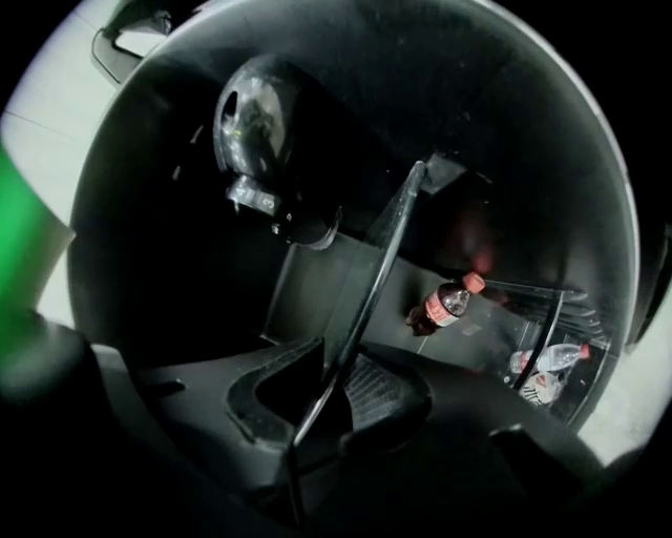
<question>Is pixel <281, 302> further back in the scene than pixel <441, 305>? (yes/no)</question>
<answer>yes</answer>
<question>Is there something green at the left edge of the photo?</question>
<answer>Yes, there is a bright green shape at the left edge.</answer>
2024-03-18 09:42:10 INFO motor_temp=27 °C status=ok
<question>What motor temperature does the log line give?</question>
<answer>27 °C</answer>
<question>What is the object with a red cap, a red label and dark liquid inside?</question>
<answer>A bottle of cola</answer>
<question>Tell me the distance between the camera and pixel <425, 324>.</question>
<answer>~9.7 inches</answer>
<question>Estimate the distance between the camera and the cola bottle @ <446, 304>.</question>
<answer>~8.3 inches</answer>
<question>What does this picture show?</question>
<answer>A wide-angle view into a dark, rounded space with black and transparent parts, a bottle of dark drink, and a few items at the right, including a clear bottle.</answer>
